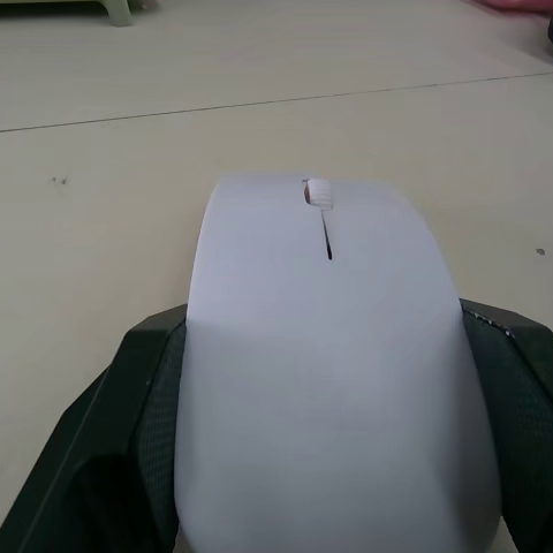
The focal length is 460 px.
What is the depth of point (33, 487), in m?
0.059
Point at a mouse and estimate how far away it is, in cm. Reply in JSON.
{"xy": [333, 431], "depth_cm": 7.4}
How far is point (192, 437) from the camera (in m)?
0.073
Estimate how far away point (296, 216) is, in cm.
11.3
